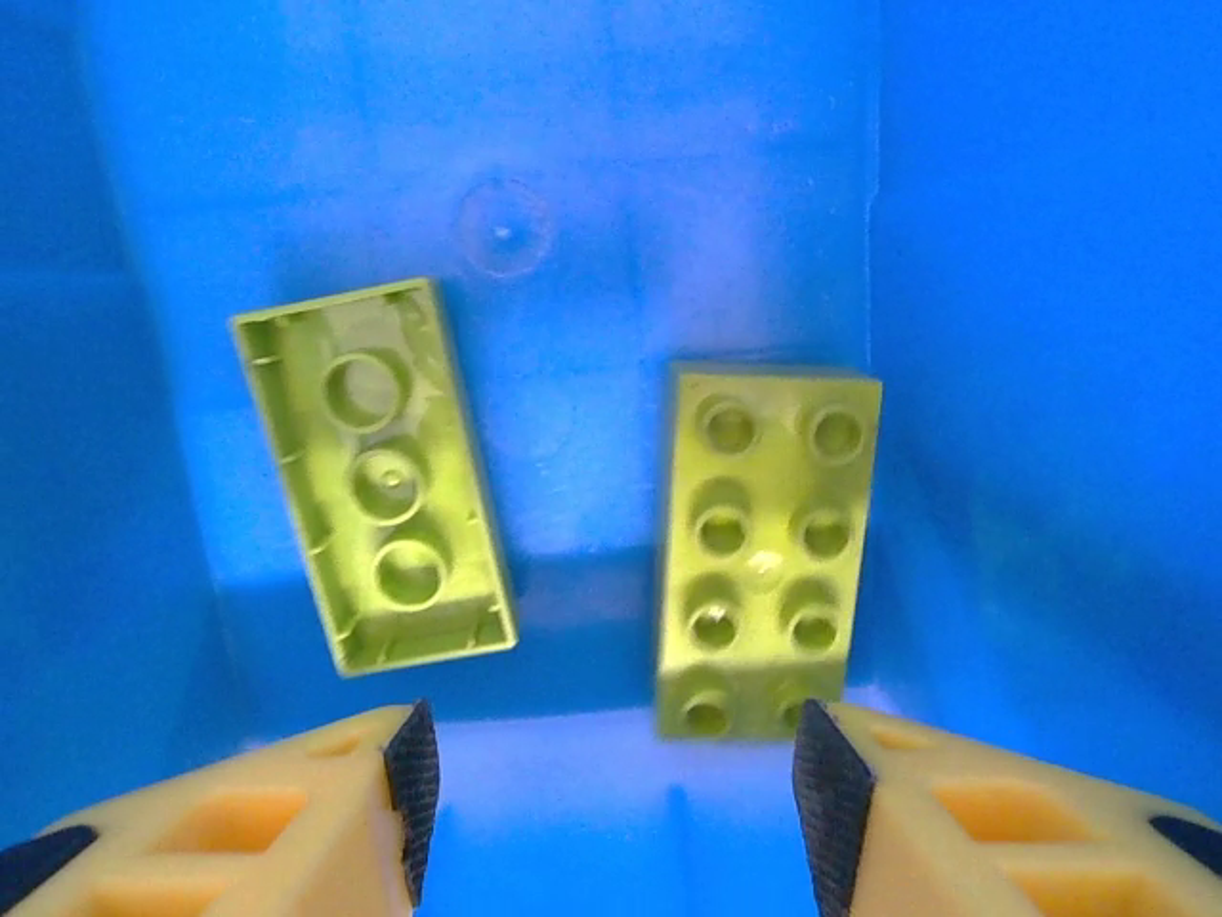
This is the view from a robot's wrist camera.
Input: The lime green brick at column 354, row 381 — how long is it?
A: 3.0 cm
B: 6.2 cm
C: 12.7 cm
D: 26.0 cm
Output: B
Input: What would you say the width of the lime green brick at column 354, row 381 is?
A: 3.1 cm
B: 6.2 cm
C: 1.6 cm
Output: A
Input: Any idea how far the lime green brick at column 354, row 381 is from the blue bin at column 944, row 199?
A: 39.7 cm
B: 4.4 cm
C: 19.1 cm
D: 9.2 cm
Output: D
